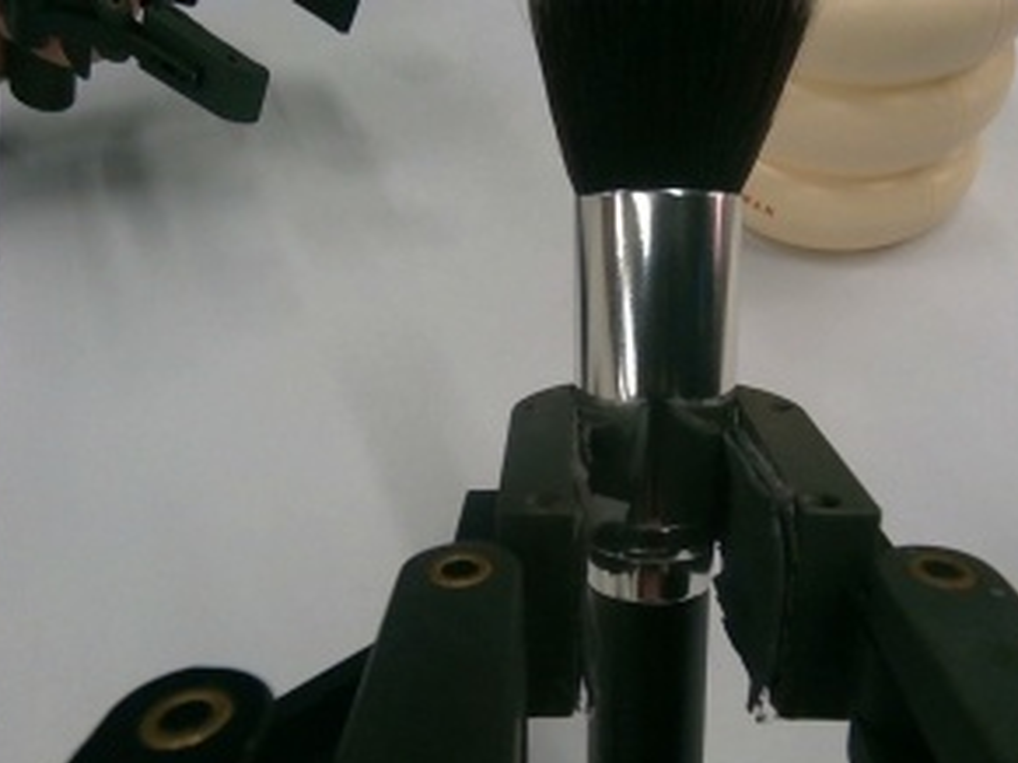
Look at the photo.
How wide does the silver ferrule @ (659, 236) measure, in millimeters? about 19 millimeters
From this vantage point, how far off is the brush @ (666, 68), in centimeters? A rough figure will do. about 8 centimeters
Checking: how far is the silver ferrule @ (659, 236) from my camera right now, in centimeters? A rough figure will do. about 9 centimeters
